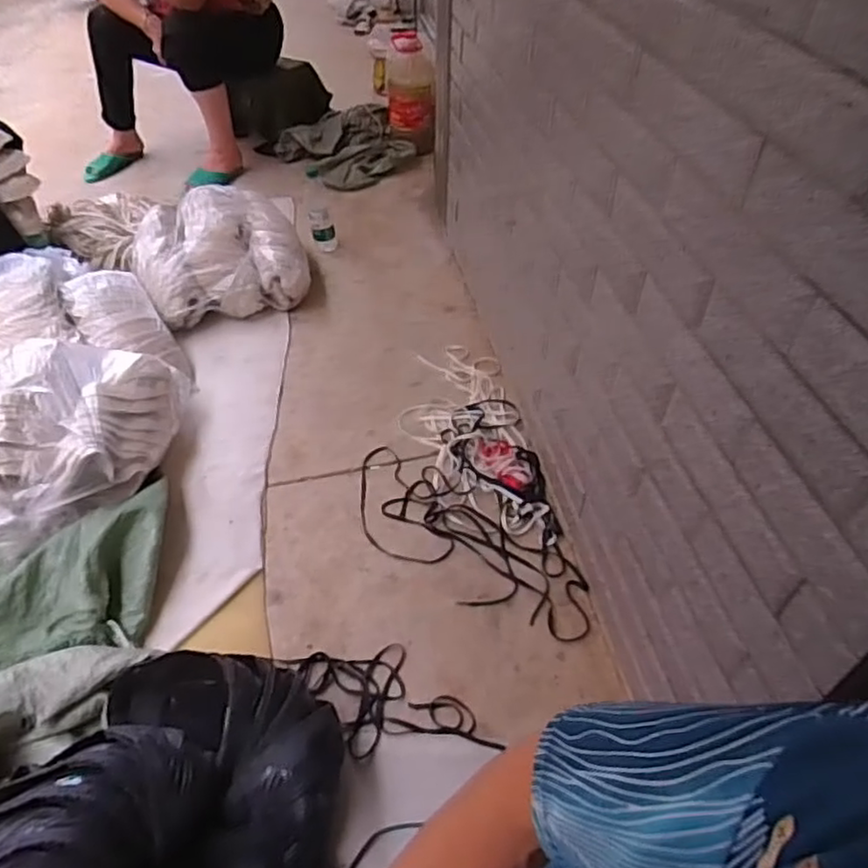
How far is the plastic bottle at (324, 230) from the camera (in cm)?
179.2
